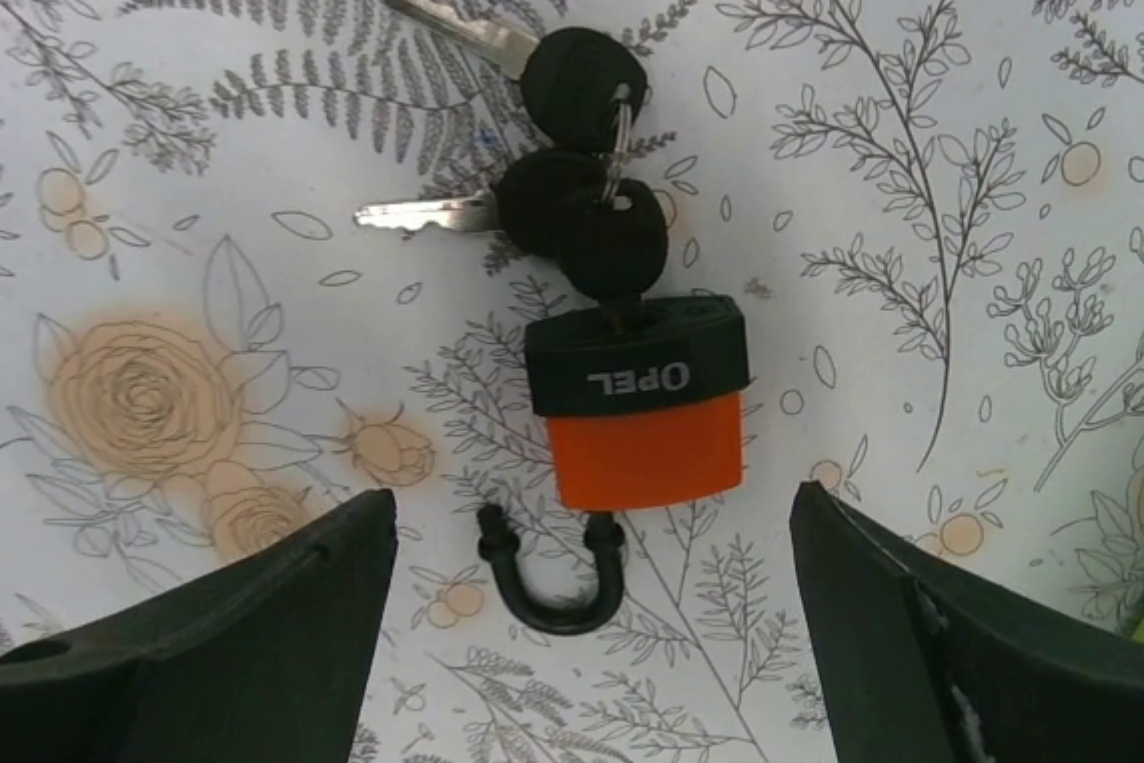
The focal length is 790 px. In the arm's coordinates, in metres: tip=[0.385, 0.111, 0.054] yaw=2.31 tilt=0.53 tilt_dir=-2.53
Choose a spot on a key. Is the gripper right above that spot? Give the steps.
Key: pixel (569, 71)
Spot straight below the gripper: (587, 461)
Error right in the image ≈ -0.002 m
Error up in the image ≈ 0.076 m
Image right, in the arm's axes = (cos(yaw), sin(yaw)) = (cos(2.31), sin(2.31)) = (-0.674, 0.739)
Image up, in the arm's axes = (-sin(yaw), cos(yaw)) = (-0.739, -0.674)
Move = error right × image right + error up × image up = -0.002 × (-0.674, 0.739) + 0.076 × (-0.739, -0.674) = (-0.055, -0.053) m
Goal = tip + move = (0.385, 0.111) + (-0.055, -0.053) = (0.330, 0.058) m
Length of the move = √((-0.055)² + (-0.053)²) = 0.076 m
Lined up (within 0.02 m)? 0.076 ≥ 0.02, so no
